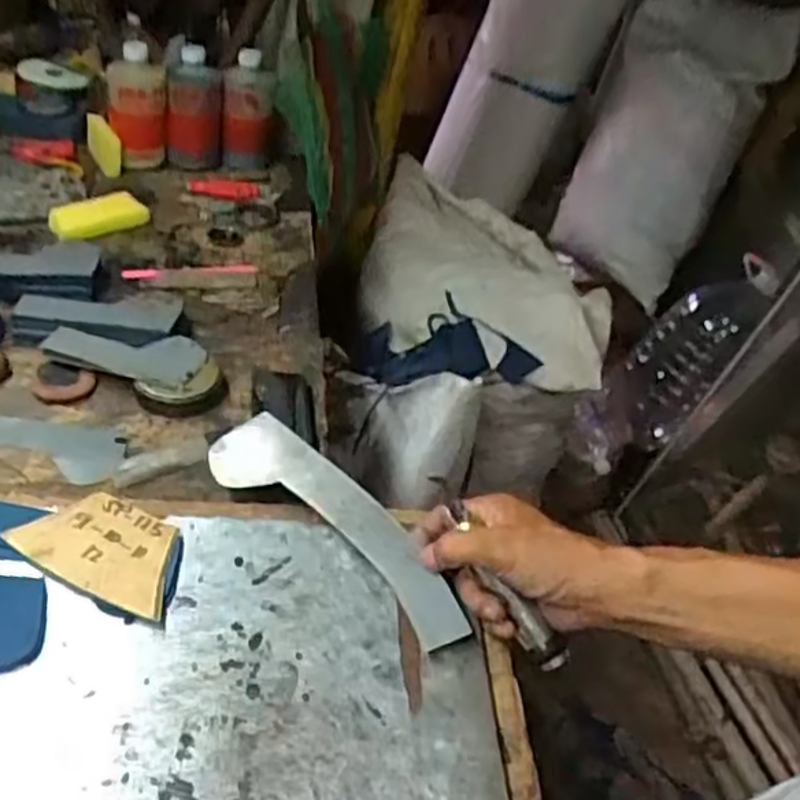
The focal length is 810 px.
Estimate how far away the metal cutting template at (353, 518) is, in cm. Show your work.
Edge pixels: (224, 433), (471, 634)
Real span: about 22.4 cm
Span in pixels = sqrt((471 - 224)^2 + (634 - 433)^2) = 318 px
Depth = focal length * real span / span in pixels = 810 * 22.4 / 318 = 57.1 cm
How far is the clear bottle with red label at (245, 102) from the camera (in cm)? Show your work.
Edge pixels: (249, 47), (247, 172)
Real span: about 16.7 cm
Span in pixels = sqrt((249 - 247)^2 + (172 - 47)^2) = 125 px
Depth = focal length * real span / span in pixels = 810 * 16.7 / 125 = 108.2 cm
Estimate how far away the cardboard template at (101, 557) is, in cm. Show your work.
Edge pixels: (2, 533), (162, 619)
Real span: about 12.5 cm
Span in pixels = sqrt((162 - 2)^2 + (619 - 533)^2) = 182 px
Depth = focal length * real span / span in pixels = 810 * 12.5 / 182 = 55.6 cm
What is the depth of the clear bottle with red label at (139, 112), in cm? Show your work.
Edge pixels: (135, 39), (135, 170)
Real span: about 17.0 cm
Span in pixels = 170 - 39 = 131 px
Depth = focal length * real span / span in pixels = 810 * 17.0 / 131 = 105.1 cm
